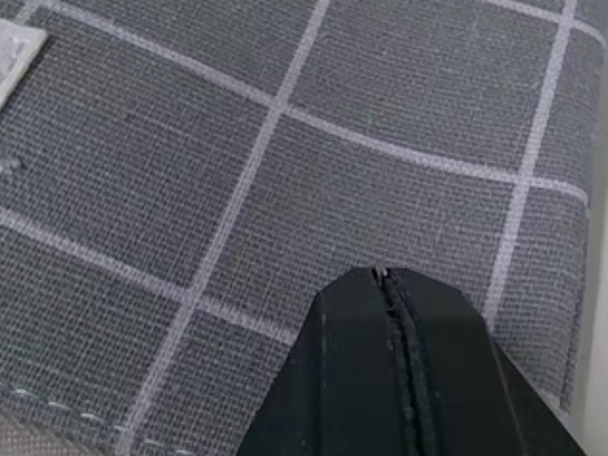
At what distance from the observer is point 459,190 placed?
0.351 feet

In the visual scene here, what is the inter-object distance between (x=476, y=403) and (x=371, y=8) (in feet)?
0.254

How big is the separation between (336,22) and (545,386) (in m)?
0.065

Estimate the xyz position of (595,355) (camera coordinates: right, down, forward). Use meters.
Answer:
(0.040, 0.018, 0.104)

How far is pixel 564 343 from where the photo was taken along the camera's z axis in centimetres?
9.5

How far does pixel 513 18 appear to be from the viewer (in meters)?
0.127

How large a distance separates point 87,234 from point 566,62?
7.9cm

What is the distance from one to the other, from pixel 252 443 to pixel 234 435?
0.056 ft

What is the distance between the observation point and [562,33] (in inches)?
4.93

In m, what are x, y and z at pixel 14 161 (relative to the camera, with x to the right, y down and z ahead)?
(-0.037, -0.009, 0.098)

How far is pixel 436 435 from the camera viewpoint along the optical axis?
0.206ft

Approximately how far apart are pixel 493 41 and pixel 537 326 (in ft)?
0.171

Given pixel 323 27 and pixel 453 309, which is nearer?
pixel 453 309

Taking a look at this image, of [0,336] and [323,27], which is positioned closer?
[0,336]

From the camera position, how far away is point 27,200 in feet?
0.312

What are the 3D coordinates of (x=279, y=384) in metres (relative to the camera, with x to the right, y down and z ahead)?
(-0.002, 0.016, 0.076)

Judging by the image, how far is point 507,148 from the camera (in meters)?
0.111

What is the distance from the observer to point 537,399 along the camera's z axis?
0.230 feet

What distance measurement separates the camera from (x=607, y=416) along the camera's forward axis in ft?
0.322
